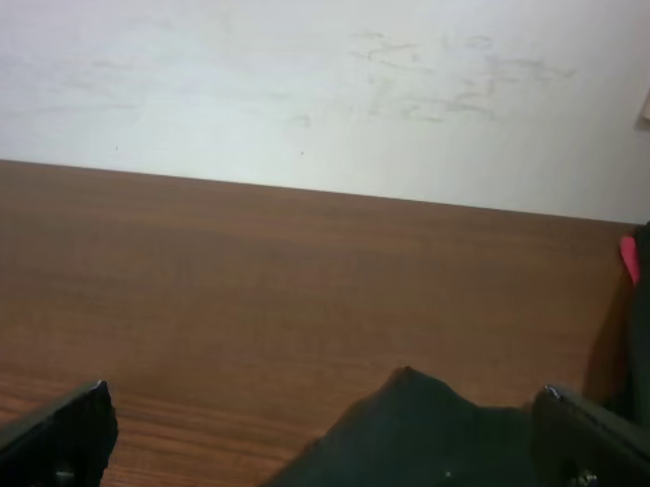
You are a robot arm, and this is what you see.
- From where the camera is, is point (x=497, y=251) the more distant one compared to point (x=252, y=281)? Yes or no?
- Yes.
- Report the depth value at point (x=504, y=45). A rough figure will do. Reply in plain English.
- 21 in from the camera.
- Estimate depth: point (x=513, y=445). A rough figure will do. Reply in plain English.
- Estimated at 11 in.
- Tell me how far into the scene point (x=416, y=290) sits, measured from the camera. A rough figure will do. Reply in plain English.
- Roughly 17 in.
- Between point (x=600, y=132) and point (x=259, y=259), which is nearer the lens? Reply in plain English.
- point (x=259, y=259)
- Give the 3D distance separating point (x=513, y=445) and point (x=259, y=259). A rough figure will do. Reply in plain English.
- Looks like 11 in.
